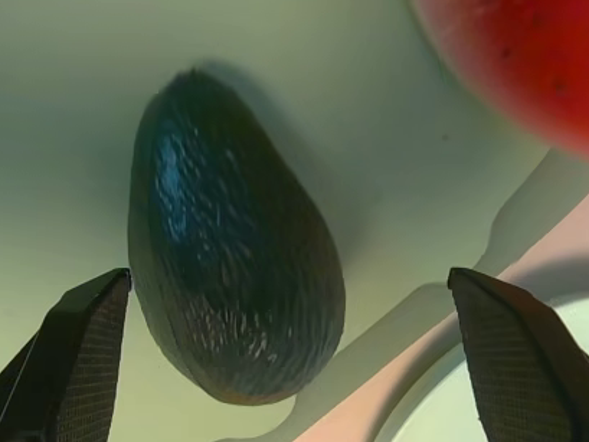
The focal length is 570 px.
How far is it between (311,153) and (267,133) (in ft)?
0.054

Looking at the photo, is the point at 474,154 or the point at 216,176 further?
the point at 474,154

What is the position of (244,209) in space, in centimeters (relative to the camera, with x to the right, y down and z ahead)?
(-1.3, -0.3, 14.4)

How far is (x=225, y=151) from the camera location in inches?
5.73

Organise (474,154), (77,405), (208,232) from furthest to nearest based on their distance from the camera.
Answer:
(474,154), (208,232), (77,405)

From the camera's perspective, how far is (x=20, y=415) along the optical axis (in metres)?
0.077

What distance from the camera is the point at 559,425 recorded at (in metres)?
0.085

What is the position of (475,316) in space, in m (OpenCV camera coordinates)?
(0.037, 0.020, 0.119)

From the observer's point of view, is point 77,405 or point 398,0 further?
point 398,0

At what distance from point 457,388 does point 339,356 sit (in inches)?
2.09

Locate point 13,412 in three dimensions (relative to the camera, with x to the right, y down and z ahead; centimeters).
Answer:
(-4.1, 2.8, 7.7)

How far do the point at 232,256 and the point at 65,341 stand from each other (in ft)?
0.185

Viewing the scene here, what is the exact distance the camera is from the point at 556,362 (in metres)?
0.092

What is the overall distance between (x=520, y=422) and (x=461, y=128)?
4.64 inches

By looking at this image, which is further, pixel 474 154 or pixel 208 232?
pixel 474 154

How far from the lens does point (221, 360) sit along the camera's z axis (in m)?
0.149

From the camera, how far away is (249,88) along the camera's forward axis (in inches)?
6.54

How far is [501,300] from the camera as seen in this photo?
0.109 m

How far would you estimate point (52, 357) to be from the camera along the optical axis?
89mm

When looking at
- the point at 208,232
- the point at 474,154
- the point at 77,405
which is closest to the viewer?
the point at 77,405

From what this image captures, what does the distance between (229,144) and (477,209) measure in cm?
10.3

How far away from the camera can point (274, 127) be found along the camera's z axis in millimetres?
173

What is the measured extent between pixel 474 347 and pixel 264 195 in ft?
0.204
